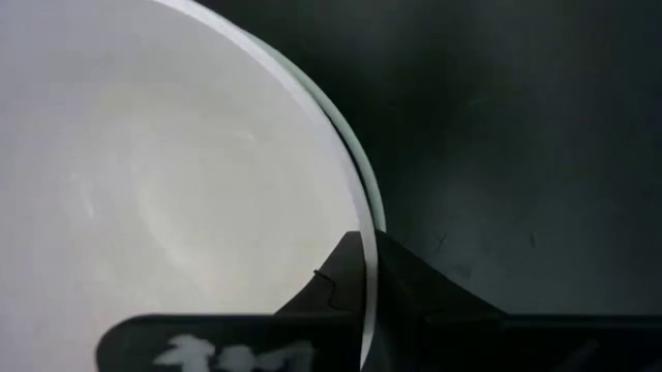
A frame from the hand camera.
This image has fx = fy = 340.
What is the depth value of the spot at x=282, y=50? Measure in cm. Leave out the unit.

15.2

What distance is the spot at x=164, y=231 from the camera at? Measure in cm. Leave out the unit.

14.5

In terms of distance to the camera, which is greater: the spot at x=34, y=51 or the spot at x=227, y=295?

spot at x=227, y=295

